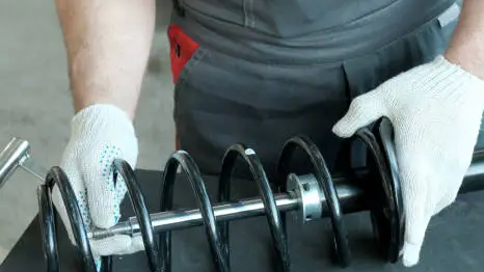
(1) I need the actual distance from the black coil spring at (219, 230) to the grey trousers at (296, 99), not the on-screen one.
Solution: 0.32 meters
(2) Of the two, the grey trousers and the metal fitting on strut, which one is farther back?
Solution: The grey trousers
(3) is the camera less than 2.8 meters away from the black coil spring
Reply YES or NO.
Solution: YES
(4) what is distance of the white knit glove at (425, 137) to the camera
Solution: 1.27 meters
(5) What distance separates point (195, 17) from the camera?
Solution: 1.55 meters
